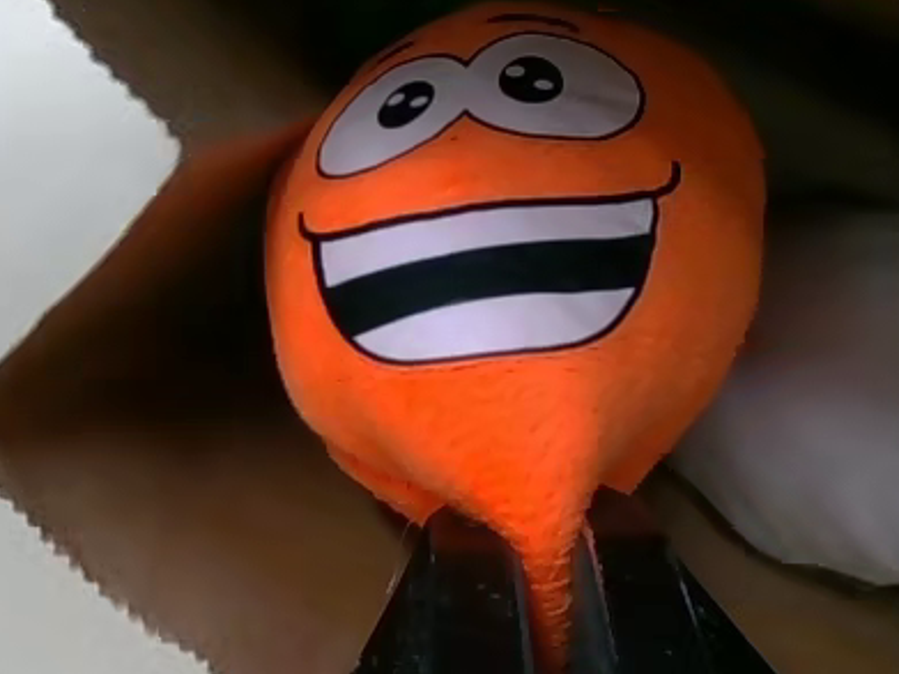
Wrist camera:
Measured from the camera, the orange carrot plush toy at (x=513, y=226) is 9.7 cm away.
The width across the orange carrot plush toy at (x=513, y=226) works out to 6.0 cm.
